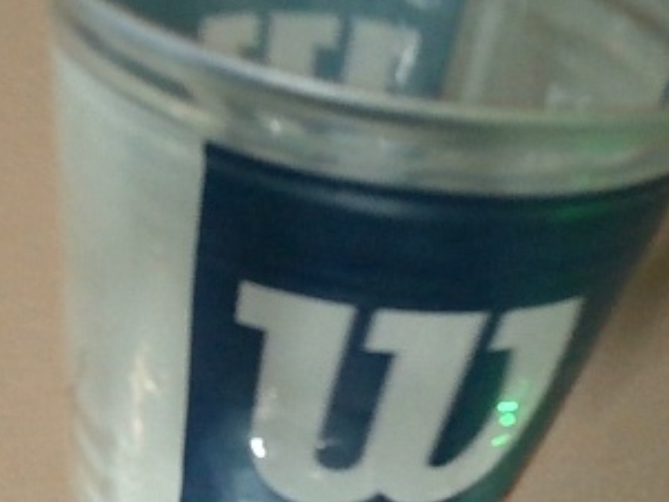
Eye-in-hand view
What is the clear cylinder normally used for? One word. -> Storage
Please tell me the depth of the spot at pixel (570, 254) as seen from the camera. Report lengths in cm. -> 12.8 centimetres.
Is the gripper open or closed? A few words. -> Can't tell; no gripper visible
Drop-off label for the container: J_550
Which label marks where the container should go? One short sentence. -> The container should go to J_550.
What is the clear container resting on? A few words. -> A tan surface
